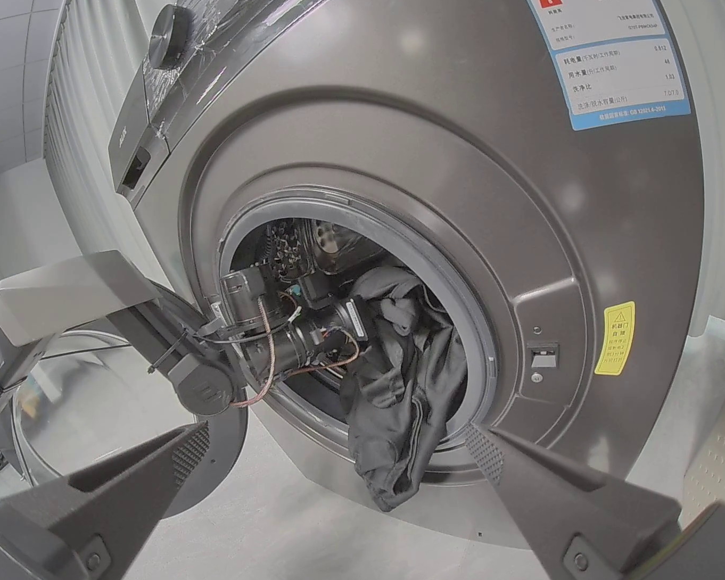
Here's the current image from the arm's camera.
true distance the point at column 462, row 313 to the point at column 501, row 96 (millimetres)	131
true distance the point at column 178, row 65 to the point at column 303, row 412 (millimetres)	436
true distance the point at column 250, row 190 to the point at column 390, row 42 (millimetres)	163
